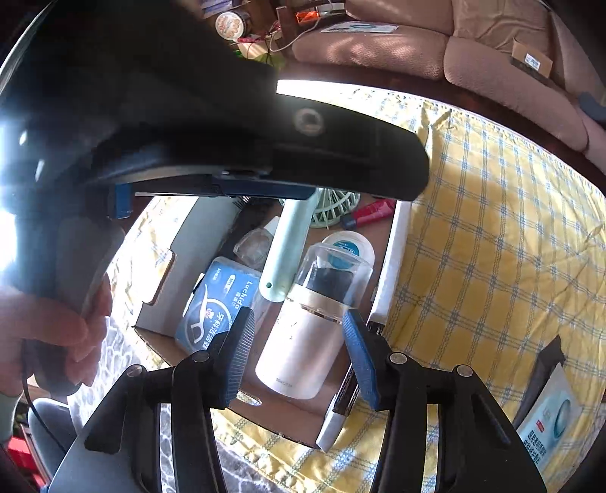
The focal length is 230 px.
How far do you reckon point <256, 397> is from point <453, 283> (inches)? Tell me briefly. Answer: The distance of point <256, 397> from point <453, 283> is about 7.4 in.
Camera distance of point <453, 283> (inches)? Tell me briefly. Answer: Looking through the camera, point <453, 283> is about 6.7 in away.
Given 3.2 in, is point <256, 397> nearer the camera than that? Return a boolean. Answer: False
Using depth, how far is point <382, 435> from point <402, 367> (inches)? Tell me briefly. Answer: The distance of point <382, 435> from point <402, 367> is about 4.9 in.
